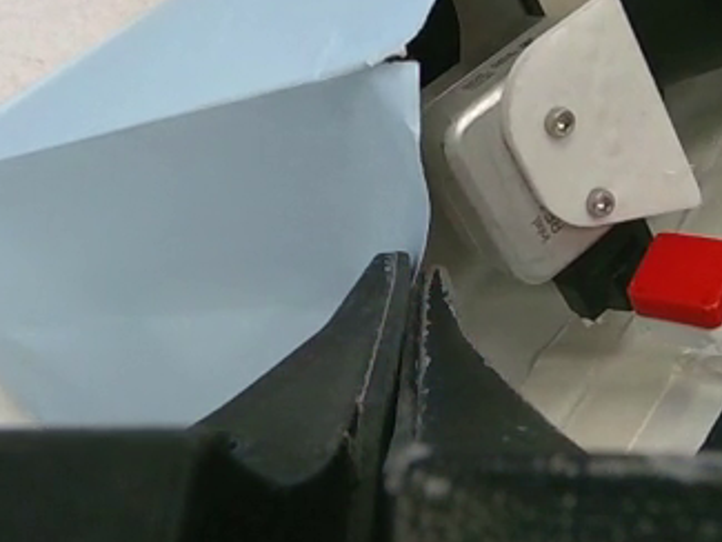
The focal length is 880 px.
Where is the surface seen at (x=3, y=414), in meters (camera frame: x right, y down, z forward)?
(-0.139, 0.055, 0.361)

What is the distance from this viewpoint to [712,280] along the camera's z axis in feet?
0.553

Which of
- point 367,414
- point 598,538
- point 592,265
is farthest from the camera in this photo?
point 592,265

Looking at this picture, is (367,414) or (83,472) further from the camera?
(367,414)

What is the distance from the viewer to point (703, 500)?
0.032m

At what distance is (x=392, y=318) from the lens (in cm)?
11.4

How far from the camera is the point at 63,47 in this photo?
449 millimetres

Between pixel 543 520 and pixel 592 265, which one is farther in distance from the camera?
pixel 592 265

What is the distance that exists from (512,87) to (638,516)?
0.136m

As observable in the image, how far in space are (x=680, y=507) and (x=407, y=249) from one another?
129 millimetres

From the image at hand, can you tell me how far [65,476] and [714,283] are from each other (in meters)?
0.156

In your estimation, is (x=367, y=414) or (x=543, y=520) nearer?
(x=543, y=520)

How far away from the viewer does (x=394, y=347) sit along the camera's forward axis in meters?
0.104

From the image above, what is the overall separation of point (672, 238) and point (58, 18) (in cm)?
37.8

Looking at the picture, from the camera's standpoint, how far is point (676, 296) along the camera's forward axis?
6.75 inches

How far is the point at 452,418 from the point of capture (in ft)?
0.273

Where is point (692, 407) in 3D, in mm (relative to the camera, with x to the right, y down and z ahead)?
(96, 40, 250)

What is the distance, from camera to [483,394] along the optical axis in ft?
0.294

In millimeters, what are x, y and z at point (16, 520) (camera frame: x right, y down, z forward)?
(-12, 9, 34)

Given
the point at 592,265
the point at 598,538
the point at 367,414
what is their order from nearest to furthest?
the point at 598,538 < the point at 367,414 < the point at 592,265

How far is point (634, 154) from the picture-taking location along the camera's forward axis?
0.560 ft
